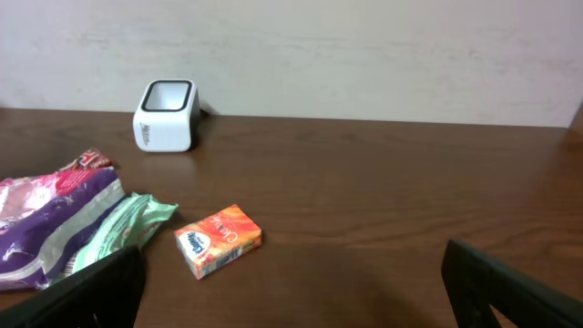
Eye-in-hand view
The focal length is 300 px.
- depth reading for the orange box: 28.5 centimeters.
- the orange box long side: 7.3 centimeters.
